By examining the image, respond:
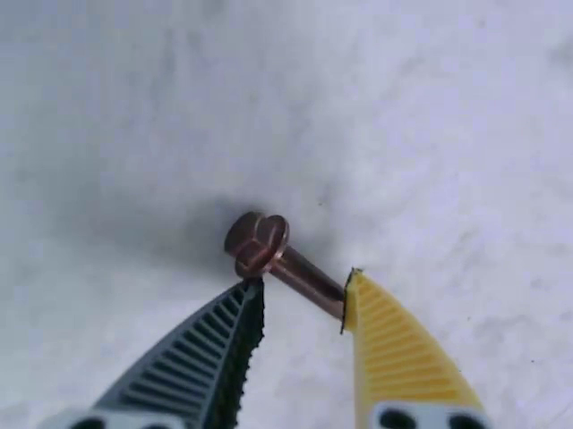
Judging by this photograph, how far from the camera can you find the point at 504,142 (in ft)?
0.536

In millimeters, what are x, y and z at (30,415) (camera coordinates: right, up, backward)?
(-79, -62, -124)

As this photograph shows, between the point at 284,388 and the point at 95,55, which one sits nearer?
the point at 95,55

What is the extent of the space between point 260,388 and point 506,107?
0.473 feet

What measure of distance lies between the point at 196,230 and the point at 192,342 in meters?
0.042

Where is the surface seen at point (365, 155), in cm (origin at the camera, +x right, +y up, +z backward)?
(2.8, 2.1, -14.3)

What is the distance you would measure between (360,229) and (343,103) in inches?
1.80

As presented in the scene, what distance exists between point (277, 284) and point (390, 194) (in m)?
0.054

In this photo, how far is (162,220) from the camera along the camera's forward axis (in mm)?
125

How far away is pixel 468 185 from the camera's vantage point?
0.162 meters

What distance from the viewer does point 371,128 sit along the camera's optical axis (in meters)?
0.142

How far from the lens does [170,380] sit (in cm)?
8.5

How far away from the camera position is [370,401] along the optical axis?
0.081 metres

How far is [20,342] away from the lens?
11.8 centimetres

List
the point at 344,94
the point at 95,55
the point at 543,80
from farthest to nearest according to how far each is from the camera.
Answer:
the point at 543,80 → the point at 344,94 → the point at 95,55

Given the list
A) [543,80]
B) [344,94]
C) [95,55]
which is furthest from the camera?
[543,80]

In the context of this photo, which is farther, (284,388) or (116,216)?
(284,388)

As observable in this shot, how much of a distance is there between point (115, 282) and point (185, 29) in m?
0.078

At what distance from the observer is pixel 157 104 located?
0.117 metres

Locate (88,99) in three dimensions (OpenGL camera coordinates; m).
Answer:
(-0.055, 0.032, -0.111)

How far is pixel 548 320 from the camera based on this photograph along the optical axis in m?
0.195

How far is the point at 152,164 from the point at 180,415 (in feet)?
0.233
